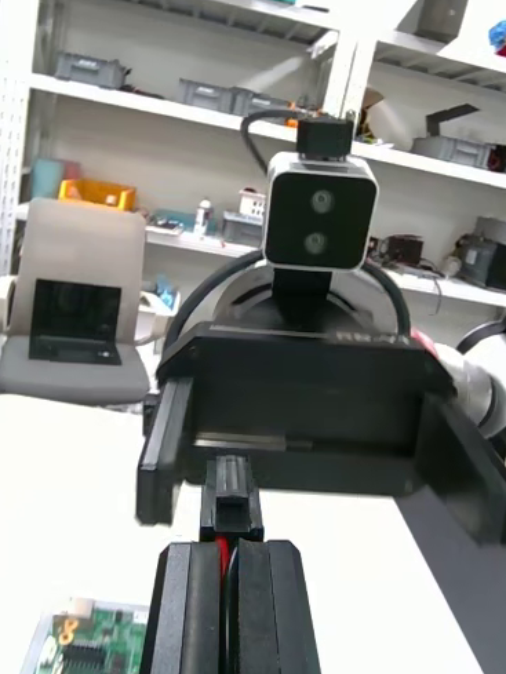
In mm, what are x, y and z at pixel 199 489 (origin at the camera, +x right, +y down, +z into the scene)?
(-82, 232, 830)

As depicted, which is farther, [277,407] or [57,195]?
[57,195]

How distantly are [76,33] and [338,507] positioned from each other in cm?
258.2

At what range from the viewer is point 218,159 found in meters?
2.811

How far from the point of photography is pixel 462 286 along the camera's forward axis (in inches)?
112.85

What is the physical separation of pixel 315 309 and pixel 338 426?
2.14 inches

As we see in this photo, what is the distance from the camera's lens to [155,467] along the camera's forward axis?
15.9cm

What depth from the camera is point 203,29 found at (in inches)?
101.64

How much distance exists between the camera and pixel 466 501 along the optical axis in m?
0.186

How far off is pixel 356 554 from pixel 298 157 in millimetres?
692

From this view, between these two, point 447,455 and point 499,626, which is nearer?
point 447,455

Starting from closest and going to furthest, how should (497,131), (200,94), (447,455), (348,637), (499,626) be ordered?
1. (447,455)
2. (348,637)
3. (499,626)
4. (200,94)
5. (497,131)

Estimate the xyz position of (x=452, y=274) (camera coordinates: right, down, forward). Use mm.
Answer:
(1117, -349, 3028)

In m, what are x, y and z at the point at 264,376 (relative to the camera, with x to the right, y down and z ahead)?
(0.004, 0.016, 0.215)

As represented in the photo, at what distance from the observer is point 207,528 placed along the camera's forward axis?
0.112m

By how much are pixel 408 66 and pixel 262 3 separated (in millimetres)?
1006

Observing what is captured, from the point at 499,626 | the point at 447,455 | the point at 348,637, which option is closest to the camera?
the point at 447,455

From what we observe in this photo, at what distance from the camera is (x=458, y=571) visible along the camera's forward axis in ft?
6.411

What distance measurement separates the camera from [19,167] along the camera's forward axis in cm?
229.4

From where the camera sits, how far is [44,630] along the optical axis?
383mm

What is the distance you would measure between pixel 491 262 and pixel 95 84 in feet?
6.923

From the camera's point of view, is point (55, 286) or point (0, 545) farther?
point (55, 286)

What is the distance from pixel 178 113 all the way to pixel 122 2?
2.403ft
